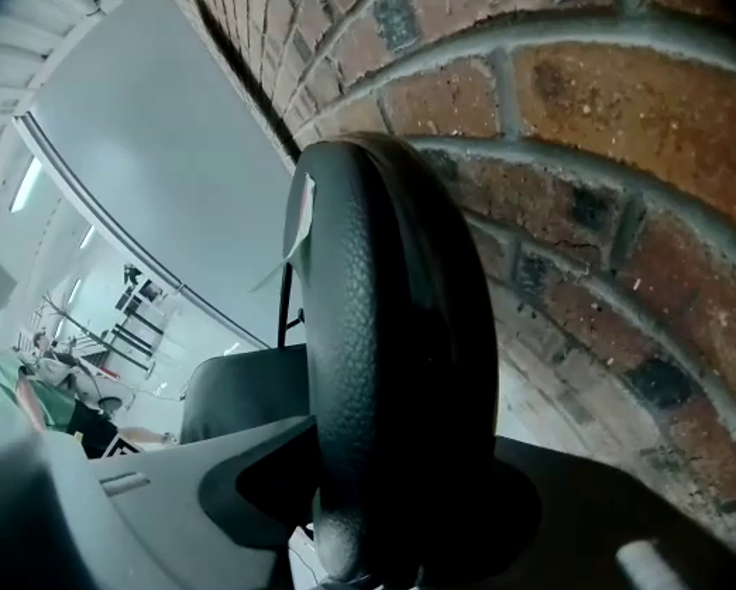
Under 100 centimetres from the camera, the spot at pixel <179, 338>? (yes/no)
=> no
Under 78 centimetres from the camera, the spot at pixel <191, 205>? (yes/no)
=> yes
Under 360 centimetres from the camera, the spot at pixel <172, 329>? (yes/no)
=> yes
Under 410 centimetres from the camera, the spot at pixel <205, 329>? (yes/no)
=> yes
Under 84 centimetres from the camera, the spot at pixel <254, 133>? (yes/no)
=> yes
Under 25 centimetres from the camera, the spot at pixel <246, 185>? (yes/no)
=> no
